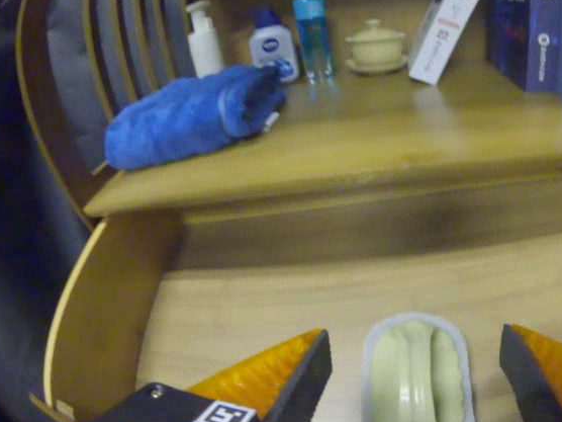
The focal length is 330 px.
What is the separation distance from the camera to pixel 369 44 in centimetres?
35.8

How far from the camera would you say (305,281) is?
310mm

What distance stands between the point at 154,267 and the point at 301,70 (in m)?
0.371

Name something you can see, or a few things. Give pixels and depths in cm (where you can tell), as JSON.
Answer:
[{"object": "countertop", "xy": [388, 138], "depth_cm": 24.2}, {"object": "blue cap", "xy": [267, 17], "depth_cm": 39.6}, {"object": "rolled blue towel", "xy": [191, 115], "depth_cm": 28.1}, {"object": "saucer", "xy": [377, 68], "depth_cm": 37.8}, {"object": "white pump bottle", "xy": [205, 39], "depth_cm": 41.8}, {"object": "clear blue bottle", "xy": [314, 39]}]

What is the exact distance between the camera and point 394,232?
1.049 ft

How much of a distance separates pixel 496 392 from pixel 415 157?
0.202 meters

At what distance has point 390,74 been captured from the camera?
39.7 cm

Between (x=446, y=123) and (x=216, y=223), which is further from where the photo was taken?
(x=216, y=223)

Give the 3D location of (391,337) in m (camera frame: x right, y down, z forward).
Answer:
(0.074, 0.107, 0.217)

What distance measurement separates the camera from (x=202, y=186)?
260 mm

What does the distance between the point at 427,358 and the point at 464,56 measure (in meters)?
0.492

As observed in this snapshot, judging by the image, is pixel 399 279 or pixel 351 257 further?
pixel 351 257

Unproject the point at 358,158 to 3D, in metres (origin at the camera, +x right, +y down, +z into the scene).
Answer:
(0.054, -0.043, 0.228)

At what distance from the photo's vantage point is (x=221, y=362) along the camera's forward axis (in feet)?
0.885

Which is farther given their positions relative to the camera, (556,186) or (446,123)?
(556,186)

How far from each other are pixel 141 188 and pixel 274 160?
0.456 feet

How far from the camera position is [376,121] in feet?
0.892

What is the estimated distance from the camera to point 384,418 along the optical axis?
0.173m
